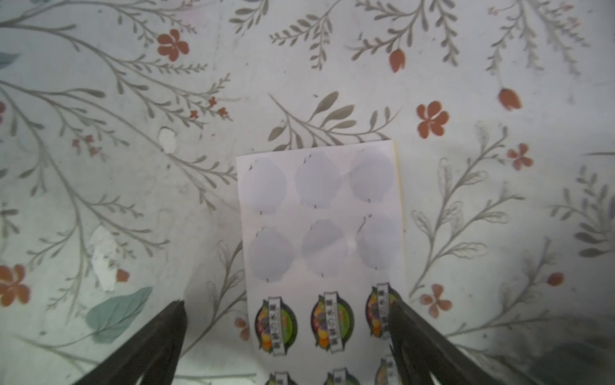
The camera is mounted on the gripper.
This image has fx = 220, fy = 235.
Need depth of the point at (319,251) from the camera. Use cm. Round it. 9 cm
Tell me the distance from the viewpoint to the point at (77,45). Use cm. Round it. 10 cm
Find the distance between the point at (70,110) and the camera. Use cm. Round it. 10 cm
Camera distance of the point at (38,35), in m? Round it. 0.10 m
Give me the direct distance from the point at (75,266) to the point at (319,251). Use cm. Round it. 11 cm
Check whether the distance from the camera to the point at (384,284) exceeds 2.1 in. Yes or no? yes
